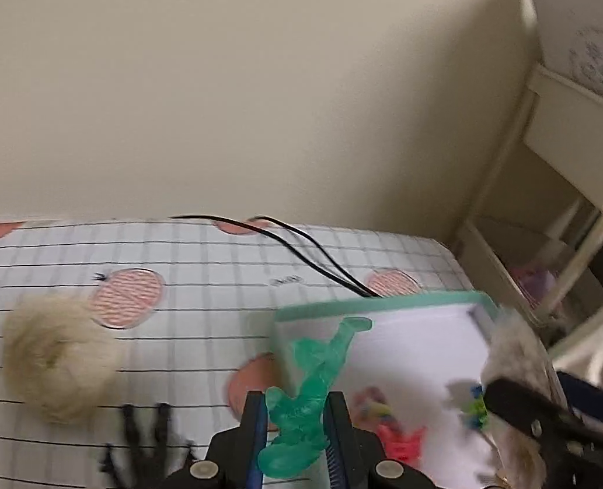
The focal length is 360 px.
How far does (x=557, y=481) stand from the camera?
0.250 feet

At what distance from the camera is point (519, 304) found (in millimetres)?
394

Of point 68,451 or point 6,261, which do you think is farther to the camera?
point 6,261

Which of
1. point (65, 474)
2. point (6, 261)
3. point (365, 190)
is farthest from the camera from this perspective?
point (365, 190)

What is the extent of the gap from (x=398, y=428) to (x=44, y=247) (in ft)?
1.176

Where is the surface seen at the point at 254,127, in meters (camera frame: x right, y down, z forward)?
(-0.052, -0.136, 0.398)

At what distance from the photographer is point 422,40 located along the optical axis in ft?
1.177

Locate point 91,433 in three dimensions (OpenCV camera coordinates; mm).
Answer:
(-138, 117, 179)

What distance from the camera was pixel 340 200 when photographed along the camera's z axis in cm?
48.5

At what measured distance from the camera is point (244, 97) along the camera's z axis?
1.224ft

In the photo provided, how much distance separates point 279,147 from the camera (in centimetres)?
42.1

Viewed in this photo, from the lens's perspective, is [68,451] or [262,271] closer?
[68,451]

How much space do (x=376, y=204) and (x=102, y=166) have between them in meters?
0.362

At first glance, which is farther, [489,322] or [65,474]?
[489,322]

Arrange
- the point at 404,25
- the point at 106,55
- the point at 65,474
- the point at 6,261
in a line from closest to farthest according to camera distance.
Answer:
the point at 65,474 < the point at 6,261 < the point at 106,55 < the point at 404,25

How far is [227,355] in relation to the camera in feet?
0.837

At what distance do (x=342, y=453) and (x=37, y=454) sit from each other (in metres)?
0.210

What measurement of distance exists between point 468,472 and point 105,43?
1.682 feet

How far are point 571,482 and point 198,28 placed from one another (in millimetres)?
428

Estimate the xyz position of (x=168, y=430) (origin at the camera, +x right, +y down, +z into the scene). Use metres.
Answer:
(-0.079, 0.107, 0.180)

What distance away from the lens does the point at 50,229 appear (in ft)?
1.043

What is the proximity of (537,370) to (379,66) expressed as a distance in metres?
0.359

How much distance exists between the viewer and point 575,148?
328 millimetres
